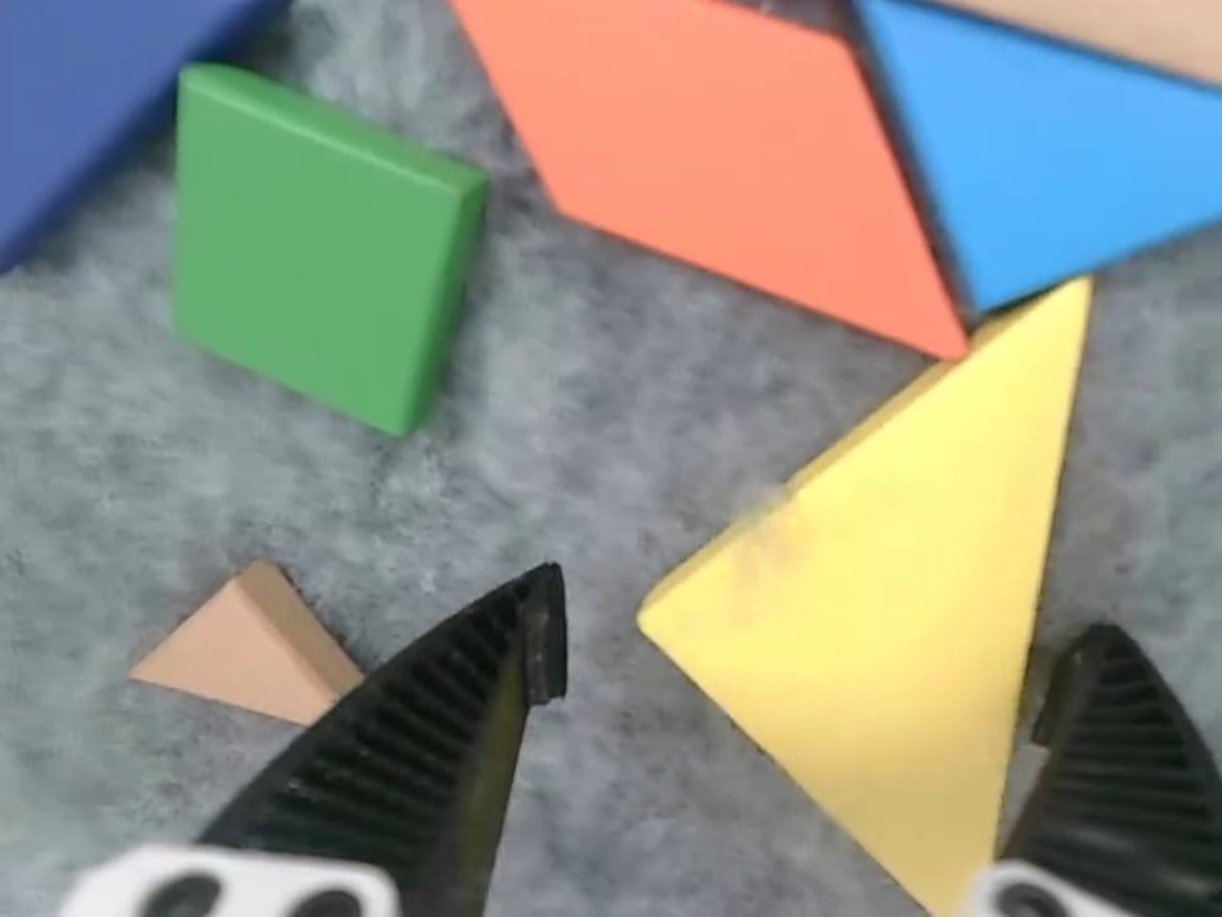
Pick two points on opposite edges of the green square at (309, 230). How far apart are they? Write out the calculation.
Physical size ≈ 3.6 cm
Edges: (250, 368), (359, 117)
Apparent size = √((359 − 250)² + (368 − 117)²) = 274 px
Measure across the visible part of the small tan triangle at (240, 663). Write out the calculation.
Physical size ≈ 2.4 cm
Edges: (195, 612), (293, 722)
Apparent size = √((293 − 195)² + (722 − 612)²) = 147 px
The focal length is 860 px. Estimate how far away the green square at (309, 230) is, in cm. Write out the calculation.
Distance from the camera = focal length × physical size / apparent size = 860 × 3.6 / 274 = 11.3 cm
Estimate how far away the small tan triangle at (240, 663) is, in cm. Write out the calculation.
Distance from the camera = focal length × physical size / apparent size = 860 × 2.4 / 147 = 14.0 cm
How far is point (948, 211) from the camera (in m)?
0.090
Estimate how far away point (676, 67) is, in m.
0.091
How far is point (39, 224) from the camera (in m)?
0.119
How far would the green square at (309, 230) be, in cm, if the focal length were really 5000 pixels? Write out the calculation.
Distance from the camera = focal length × physical size / apparent size = 5000 × 3.6 / 274 = 65.7 cm
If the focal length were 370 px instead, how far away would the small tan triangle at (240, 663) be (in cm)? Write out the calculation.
Distance from the camera = focal length × physical size / apparent size = 370 × 2.4 / 147 = 6.0 cm
